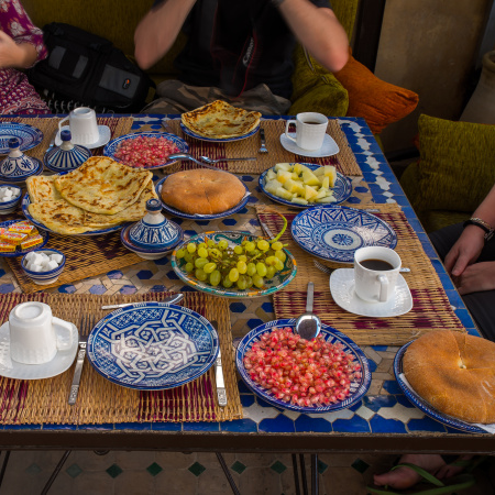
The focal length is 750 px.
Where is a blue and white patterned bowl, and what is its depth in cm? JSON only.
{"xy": [152, 345], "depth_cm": 109.9}
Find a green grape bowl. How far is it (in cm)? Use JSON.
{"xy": [233, 264], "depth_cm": 118.5}
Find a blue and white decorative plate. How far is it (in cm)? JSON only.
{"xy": [329, 338], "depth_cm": 110.9}
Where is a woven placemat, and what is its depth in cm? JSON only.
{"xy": [50, 396], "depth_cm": 103.0}
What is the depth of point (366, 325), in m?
1.15
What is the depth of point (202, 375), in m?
1.07
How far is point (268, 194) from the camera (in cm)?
146.9
